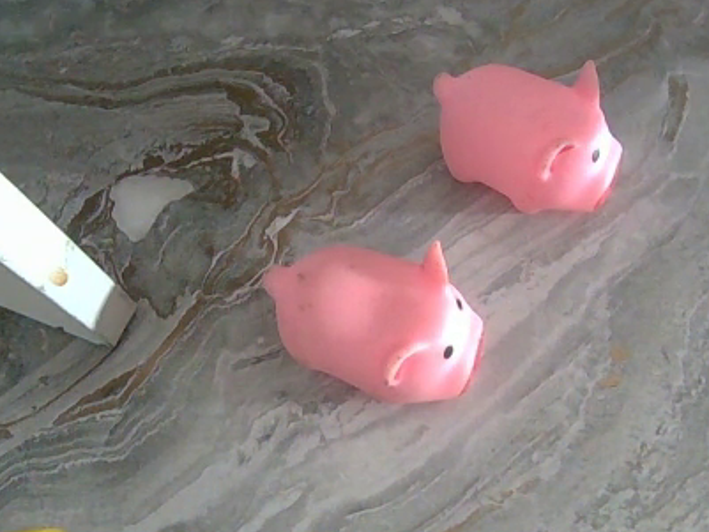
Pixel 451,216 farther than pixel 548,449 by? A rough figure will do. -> 3 cm
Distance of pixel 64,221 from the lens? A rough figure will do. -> 19 cm
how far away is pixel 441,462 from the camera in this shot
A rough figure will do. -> 15 cm
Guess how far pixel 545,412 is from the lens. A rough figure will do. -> 16 cm
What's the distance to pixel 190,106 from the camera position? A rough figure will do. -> 20 cm
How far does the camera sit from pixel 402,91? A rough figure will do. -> 20 cm
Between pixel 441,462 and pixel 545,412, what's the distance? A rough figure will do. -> 3 cm
